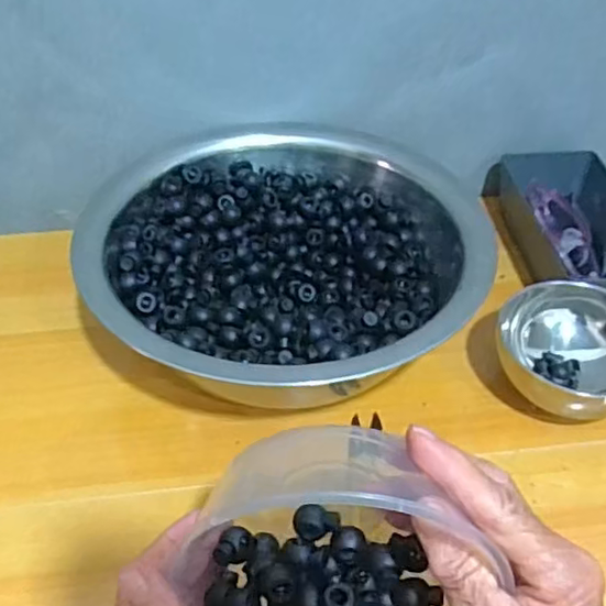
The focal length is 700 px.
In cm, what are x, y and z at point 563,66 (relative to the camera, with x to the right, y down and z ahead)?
(22.0, -19.9, 62.0)

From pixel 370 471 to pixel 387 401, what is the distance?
18.5cm

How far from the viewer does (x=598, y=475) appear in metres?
0.465

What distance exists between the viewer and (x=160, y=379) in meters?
0.520

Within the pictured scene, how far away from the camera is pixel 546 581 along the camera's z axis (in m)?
0.273

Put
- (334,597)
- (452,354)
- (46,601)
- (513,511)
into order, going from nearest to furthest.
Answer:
1. (513,511)
2. (334,597)
3. (46,601)
4. (452,354)

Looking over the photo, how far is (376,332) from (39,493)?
24.7 cm

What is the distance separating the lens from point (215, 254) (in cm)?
54.2

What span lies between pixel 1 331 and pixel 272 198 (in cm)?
24.3

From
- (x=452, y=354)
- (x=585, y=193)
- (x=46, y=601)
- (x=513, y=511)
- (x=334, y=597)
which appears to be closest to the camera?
(x=513, y=511)

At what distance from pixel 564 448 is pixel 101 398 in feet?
1.085

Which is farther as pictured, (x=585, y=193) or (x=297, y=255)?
(x=585, y=193)

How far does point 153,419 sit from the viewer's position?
49.5cm

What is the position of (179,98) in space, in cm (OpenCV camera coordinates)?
(-10.1, -16.5, 58.2)

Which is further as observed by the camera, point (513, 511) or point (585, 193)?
point (585, 193)

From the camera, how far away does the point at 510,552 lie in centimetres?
27.3

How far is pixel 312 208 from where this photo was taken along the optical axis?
57.5cm

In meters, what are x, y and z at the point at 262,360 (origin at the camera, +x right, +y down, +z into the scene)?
(-0.026, 0.037, 0.442)

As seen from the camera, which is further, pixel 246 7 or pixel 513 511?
pixel 246 7

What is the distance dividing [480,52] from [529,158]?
106 mm

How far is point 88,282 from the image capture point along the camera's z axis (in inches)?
18.03

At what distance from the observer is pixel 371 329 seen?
0.458 meters

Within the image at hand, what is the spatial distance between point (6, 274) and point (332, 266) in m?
0.282
